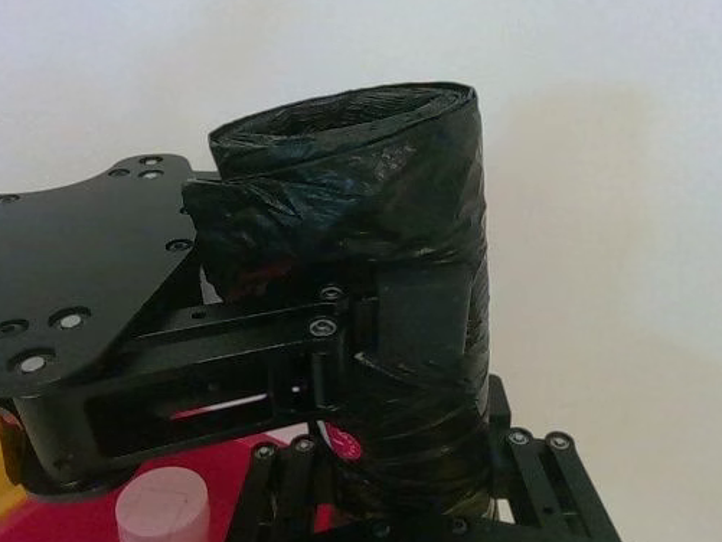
**camera to pixel (33, 437) distance pls
(Unit: millimetres) Reply in plain English.**
The distance between the camera and pixel (33, 437) comes out to 84 millimeters.

**From the camera's viewpoint, is pixel (87, 175) closer in than pixel (513, 121)?**
no

**Pixel (532, 38) farther than pixel (284, 206) by? (Unit: millimetres) Reply in plain English.**
Pixel (532, 38) sits deeper in the scene than pixel (284, 206), by 126 millimeters.

